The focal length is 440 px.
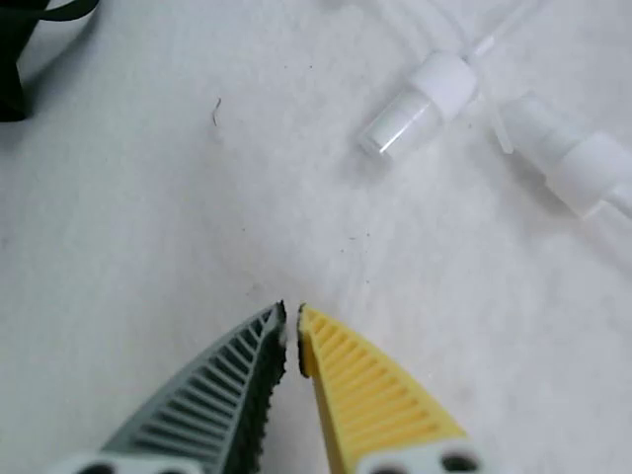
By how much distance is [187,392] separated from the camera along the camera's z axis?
95 millimetres

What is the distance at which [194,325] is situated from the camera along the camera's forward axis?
0.175m

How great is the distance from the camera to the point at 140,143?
208 mm

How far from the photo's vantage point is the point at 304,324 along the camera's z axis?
0.124 metres

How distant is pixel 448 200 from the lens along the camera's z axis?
6.53 inches

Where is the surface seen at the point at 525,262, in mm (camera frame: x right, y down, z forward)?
(72, 8, 153)

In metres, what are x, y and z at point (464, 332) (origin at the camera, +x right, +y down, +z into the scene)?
(0.050, 0.032, 0.151)

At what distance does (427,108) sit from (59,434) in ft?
0.621

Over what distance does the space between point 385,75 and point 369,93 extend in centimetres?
1.0

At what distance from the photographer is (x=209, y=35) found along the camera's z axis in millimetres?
217

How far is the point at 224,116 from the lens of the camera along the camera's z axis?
0.661 feet

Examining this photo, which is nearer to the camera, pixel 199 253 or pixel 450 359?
pixel 450 359

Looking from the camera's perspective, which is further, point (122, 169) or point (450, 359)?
point (122, 169)

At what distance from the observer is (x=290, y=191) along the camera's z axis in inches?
7.19

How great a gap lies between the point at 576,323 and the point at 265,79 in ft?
0.513

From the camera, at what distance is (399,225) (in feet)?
0.550

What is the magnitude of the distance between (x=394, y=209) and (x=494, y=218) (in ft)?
0.116

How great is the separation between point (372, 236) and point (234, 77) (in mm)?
101

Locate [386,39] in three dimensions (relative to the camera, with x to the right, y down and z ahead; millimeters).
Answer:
(31, -85, 192)

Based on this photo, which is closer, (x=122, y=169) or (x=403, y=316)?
(x=403, y=316)

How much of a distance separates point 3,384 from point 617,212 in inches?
9.75
